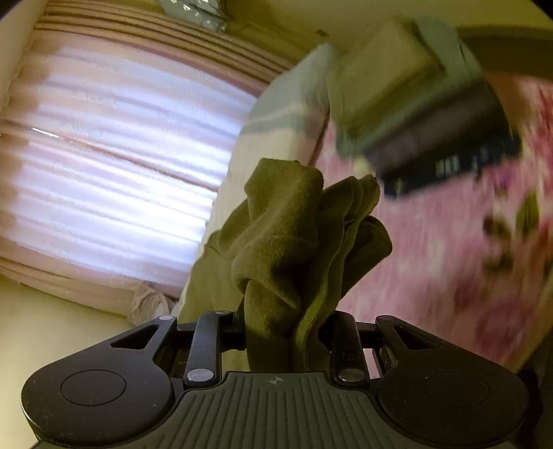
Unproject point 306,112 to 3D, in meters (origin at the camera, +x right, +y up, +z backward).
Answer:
(0.094, 0.421, -0.768)

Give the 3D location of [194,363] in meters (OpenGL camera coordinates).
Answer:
(-0.023, -0.033, -0.062)

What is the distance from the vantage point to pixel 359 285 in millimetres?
557

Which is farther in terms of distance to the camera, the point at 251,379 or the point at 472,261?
the point at 472,261

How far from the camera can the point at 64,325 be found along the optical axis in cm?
149.9

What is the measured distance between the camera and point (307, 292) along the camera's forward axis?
0.090 metres

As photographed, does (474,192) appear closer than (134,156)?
Yes

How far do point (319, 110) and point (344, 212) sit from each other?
2.637ft

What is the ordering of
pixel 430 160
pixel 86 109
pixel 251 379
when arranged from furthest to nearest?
1. pixel 86 109
2. pixel 430 160
3. pixel 251 379

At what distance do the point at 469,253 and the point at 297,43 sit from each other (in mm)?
1859

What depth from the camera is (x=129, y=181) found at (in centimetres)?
158.7

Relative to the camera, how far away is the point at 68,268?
5.021ft

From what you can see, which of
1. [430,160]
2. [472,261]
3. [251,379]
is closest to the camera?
[251,379]

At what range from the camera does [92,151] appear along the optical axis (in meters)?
1.406

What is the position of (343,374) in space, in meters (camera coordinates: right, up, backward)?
(0.017, -0.034, -0.058)

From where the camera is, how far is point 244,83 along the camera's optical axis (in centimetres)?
152.4

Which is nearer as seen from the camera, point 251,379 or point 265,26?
point 251,379

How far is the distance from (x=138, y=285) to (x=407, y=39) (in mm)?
2166

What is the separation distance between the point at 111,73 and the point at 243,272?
79.26 inches

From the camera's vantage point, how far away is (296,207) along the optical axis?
0.294ft

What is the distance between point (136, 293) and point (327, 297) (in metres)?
2.160

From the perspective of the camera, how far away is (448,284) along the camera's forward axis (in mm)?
372

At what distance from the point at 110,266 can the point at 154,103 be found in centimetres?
126.0
